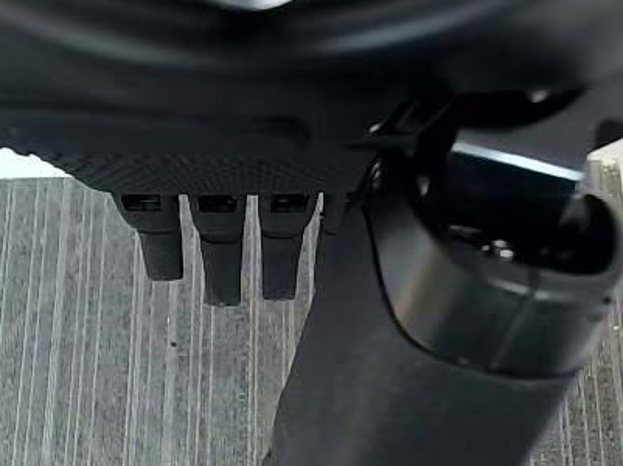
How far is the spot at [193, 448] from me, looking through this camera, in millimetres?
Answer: 501 millimetres
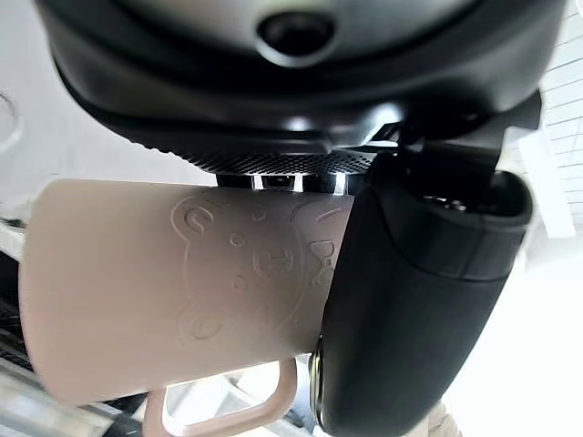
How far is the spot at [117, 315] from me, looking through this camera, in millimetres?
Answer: 82 millimetres
